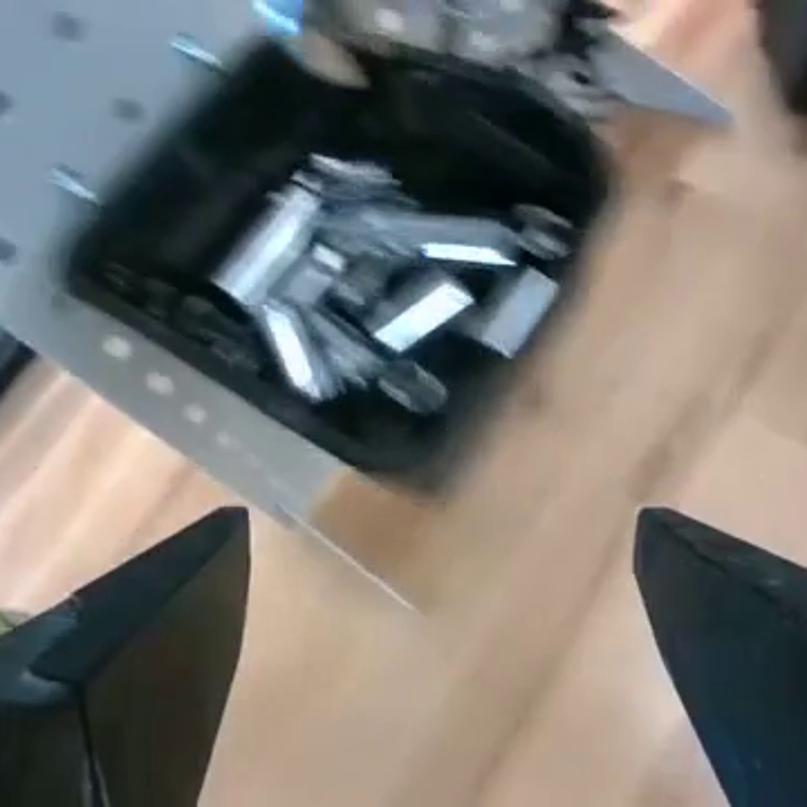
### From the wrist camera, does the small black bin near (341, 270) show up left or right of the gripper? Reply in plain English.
I'm going with left.

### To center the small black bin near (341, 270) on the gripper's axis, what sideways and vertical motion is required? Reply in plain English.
Move 0.8 inches left and 0.9 inches up.

